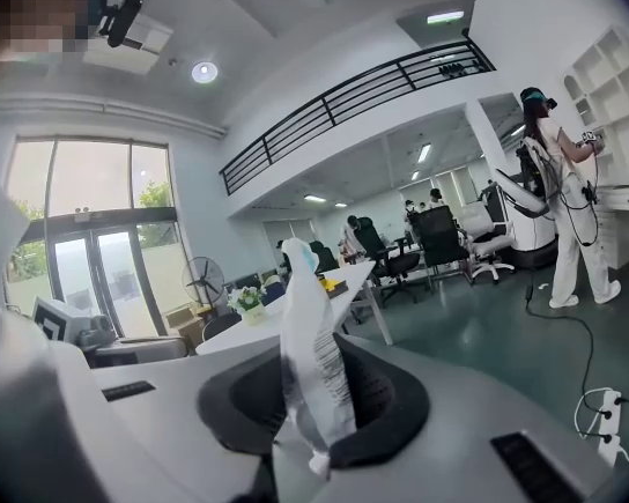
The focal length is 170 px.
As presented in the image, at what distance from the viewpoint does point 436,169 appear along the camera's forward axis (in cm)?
479.7

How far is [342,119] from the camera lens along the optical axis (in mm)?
2636

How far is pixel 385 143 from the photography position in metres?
2.91

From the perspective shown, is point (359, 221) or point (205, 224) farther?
point (205, 224)

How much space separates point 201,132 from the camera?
3.63m

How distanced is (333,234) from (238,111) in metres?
5.15

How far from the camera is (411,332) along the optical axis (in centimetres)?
139.0

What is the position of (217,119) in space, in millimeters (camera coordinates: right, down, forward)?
(-2646, -3580, 3750)

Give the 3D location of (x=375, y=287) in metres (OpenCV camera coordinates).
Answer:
(1.037, 0.616, 2.875)

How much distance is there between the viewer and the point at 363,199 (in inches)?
246.44

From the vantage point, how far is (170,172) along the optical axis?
313.4 cm

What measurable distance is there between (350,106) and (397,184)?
3.75m

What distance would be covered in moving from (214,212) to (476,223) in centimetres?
493.7

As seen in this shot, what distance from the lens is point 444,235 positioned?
1888 mm

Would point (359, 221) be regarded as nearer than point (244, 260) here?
Yes

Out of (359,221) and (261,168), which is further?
(261,168)

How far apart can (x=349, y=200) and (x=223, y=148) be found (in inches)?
175.71
